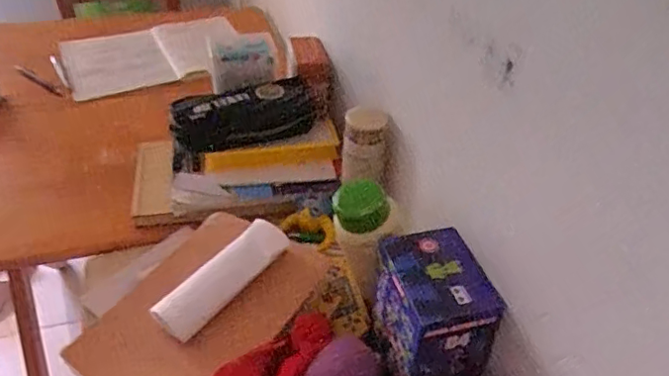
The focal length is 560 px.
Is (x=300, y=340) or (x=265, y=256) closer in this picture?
(x=300, y=340)

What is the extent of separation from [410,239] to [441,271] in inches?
1.78

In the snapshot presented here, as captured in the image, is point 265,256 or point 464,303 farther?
point 265,256

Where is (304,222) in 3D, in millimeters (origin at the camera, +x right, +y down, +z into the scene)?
(-42, 47, 771)

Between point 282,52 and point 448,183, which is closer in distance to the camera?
point 448,183

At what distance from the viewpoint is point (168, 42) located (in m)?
1.226

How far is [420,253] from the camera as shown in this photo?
0.545 m

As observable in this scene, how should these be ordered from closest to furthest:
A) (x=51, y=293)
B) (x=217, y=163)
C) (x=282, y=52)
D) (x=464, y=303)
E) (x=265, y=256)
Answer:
1. (x=464, y=303)
2. (x=265, y=256)
3. (x=217, y=163)
4. (x=282, y=52)
5. (x=51, y=293)

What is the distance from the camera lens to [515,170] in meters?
0.591

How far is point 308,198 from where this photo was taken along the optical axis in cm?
80.6

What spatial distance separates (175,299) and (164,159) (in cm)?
37.9

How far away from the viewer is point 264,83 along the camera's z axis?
89.8 cm

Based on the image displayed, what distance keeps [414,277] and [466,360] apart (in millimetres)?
101

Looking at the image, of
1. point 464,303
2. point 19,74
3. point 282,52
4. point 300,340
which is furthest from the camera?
point 19,74

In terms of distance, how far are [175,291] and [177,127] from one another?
352 mm

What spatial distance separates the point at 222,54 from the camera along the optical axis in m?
0.875

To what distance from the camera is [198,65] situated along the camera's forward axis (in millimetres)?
1137

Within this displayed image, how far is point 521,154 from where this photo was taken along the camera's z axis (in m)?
0.587

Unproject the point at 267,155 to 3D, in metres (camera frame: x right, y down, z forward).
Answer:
(-0.103, -0.050, 0.860)

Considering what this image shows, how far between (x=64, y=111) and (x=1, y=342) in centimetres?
80.1

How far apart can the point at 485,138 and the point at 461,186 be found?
0.189 feet

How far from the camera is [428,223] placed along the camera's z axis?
62.1 cm

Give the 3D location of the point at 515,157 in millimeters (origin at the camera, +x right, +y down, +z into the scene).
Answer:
(191, -32, 588)
